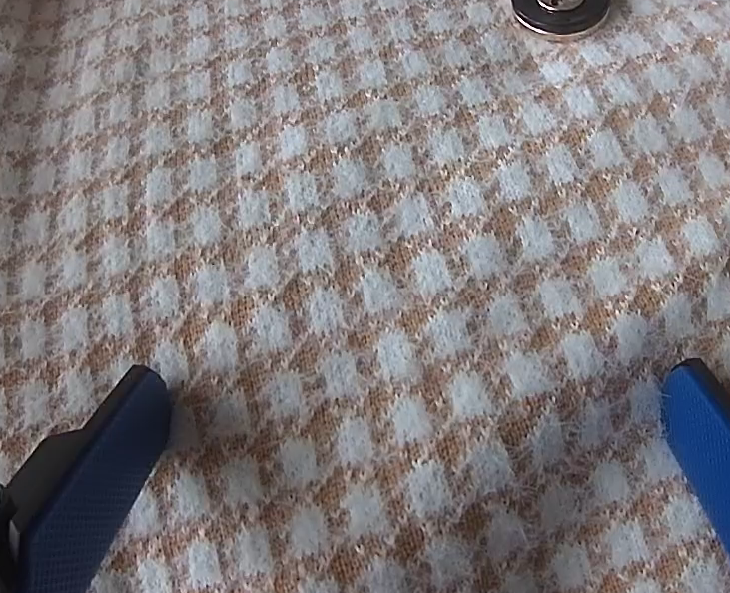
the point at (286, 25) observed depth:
0.154 metres
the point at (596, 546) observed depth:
0.100 metres
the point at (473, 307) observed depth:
0.116 metres
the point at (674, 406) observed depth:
0.100 metres
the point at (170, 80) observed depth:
0.150 metres
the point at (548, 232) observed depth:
0.120 metres
